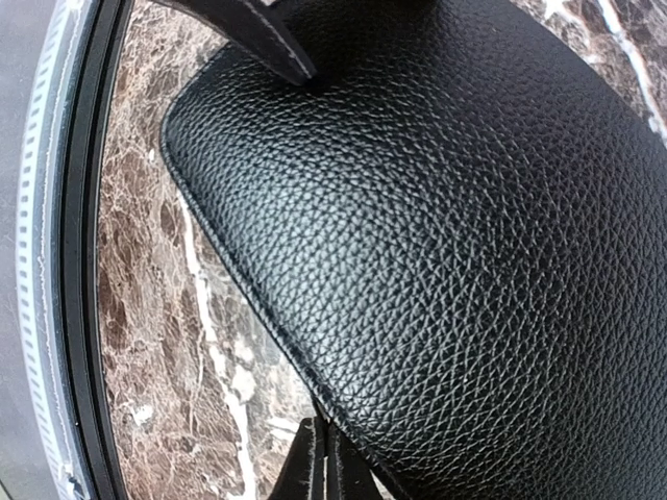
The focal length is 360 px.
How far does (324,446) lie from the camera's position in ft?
0.257

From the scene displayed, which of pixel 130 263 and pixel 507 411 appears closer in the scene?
pixel 507 411

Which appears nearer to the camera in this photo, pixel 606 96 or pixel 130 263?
pixel 606 96

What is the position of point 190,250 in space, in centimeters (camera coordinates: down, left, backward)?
(0.0, 5.3, -13.4)

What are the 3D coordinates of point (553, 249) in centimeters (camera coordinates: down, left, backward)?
(0.0, -4.6, -6.1)

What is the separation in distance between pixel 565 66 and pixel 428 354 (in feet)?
0.239

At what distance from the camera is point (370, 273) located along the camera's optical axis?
7.3cm

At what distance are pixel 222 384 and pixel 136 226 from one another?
80 millimetres

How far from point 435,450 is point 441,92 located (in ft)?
0.253

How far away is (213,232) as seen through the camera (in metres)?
0.087

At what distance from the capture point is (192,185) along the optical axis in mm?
90

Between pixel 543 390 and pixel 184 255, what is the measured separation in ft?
0.420

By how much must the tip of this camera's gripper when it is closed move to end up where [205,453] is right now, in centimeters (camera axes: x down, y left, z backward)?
(4.0, 5.4, -4.4)

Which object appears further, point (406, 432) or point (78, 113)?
point (78, 113)

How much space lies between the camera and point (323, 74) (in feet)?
0.258

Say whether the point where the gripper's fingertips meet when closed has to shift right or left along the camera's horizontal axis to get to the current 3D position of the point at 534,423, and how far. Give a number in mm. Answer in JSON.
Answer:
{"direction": "right", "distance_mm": 44}

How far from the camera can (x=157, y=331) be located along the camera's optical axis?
0.144 m

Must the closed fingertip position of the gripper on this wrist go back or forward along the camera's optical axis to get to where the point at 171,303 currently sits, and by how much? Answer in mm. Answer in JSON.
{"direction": "forward", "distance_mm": 45}

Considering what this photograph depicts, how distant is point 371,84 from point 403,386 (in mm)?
66

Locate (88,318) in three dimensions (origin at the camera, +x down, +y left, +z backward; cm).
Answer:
(3.7, 13.1, -16.6)

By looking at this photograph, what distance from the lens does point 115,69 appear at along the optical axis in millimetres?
154

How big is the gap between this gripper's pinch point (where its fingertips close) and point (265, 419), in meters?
0.040

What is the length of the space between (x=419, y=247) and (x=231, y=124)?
5.6 centimetres

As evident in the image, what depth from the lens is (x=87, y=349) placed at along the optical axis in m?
0.170

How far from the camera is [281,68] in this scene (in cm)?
7.1
